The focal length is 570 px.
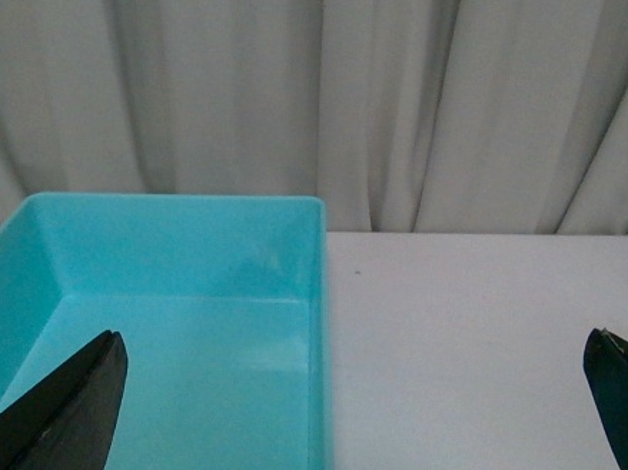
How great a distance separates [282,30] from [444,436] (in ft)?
1.119

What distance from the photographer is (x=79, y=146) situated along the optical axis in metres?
0.521

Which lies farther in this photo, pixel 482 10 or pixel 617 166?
pixel 617 166

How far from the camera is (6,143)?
1.763 ft

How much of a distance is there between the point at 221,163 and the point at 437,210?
225 millimetres

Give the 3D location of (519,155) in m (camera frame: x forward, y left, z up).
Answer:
(0.543, -0.195, 0.076)

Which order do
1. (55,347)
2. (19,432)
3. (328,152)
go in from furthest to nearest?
(328,152) → (55,347) → (19,432)

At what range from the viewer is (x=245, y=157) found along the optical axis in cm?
54.7

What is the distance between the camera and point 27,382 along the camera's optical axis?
42.2cm

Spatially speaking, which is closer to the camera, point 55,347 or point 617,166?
point 55,347

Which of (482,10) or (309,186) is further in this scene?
(309,186)

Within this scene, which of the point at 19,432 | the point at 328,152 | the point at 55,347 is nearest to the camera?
the point at 19,432

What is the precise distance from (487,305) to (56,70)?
0.427 m

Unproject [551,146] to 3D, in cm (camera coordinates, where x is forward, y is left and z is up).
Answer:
(53.5, -22.1, 8.3)

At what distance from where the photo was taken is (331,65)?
1.576 feet

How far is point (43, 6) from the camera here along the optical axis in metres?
0.445

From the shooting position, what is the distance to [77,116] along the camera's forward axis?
0.502m

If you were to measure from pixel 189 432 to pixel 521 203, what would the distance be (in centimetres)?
39.0

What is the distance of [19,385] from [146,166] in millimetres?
230

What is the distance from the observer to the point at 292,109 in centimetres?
52.2

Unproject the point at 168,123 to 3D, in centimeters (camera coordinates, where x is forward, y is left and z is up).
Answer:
(52.5, 13.6, 10.4)

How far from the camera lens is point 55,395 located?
8.0 cm

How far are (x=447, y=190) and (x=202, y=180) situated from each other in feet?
0.798
